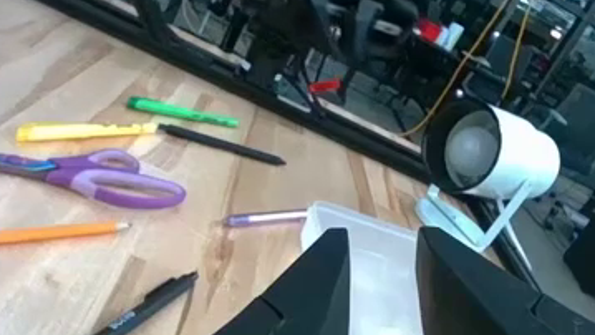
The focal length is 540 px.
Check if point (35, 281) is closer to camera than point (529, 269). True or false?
True
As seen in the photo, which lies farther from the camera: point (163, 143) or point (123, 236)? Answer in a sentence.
Of point (163, 143) and point (123, 236), the camera is farther from point (163, 143).
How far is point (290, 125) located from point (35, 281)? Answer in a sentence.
Going straight from point (290, 125) to point (35, 281) covers 473 mm.
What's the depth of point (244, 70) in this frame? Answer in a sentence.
Point (244, 70) sits 752 mm from the camera.
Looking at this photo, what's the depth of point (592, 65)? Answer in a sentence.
The photo places point (592, 65) at a depth of 4221 mm.
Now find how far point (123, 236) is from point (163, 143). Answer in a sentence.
Taking depth into account, point (163, 143) and point (123, 236) are 169 mm apart.
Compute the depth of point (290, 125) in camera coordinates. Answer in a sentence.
From the lens, point (290, 125) is about 748 mm away.
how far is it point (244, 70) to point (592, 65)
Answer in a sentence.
Going straight from point (244, 70) to point (592, 65) covers 4337 mm.
